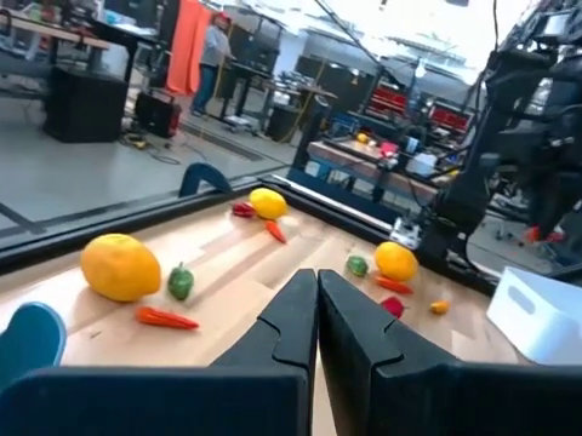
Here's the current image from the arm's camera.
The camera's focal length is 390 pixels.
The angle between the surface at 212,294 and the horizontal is 0 deg.
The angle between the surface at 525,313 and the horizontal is 86 deg.
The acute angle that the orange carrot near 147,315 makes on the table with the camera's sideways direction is 7 deg.
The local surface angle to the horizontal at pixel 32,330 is 73 deg.
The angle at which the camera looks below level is 20 deg.
